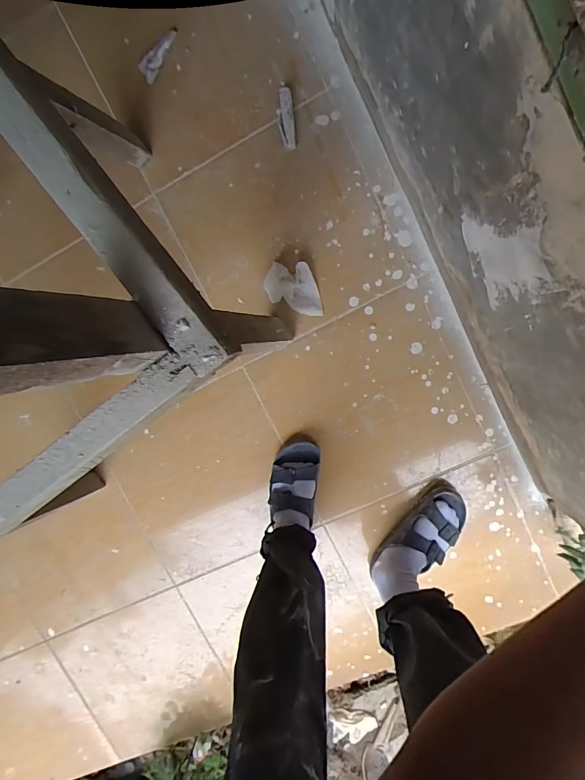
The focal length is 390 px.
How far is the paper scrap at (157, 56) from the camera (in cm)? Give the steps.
Opposite edges: (174, 27), (147, 84)
Real size: about 12.2 cm
Apparent size = sqrt((174 - 147)^2 + (84 - 27)^2) = 63 px
Distance from the camera = focal length * real size / apparent size = 390 * 12.2 / 63 = 75.5 cm
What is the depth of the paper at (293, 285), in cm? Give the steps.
Opposite edges: (264, 288), (318, 288)
Real size: about 11.2 cm
Apparent size = 318 - 264 = 54 px
Distance from the camera = focal length * real size / apparent size = 390 * 11.2 / 54 = 80.9 cm
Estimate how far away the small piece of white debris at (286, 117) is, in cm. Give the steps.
Opposite edges: (284, 85), (289, 150)
Real size: about 12.8 cm
Apparent size = sqrt((289 - 284)^2 + (150 - 85)^2) = 65 px
Distance from the camera = focal length * real size / apparent size = 390 * 12.8 / 65 = 76.8 cm
